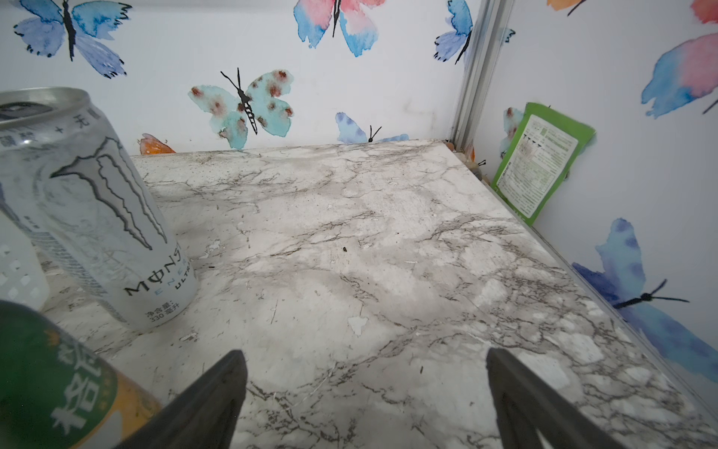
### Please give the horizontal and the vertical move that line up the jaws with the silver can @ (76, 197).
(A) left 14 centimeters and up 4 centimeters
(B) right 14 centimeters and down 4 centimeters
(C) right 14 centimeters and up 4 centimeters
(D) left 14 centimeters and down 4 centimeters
A

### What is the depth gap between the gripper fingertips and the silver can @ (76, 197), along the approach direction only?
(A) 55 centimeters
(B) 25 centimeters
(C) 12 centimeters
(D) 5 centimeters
D

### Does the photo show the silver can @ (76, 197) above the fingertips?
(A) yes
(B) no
A

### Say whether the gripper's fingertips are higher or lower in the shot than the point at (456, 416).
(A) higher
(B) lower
A

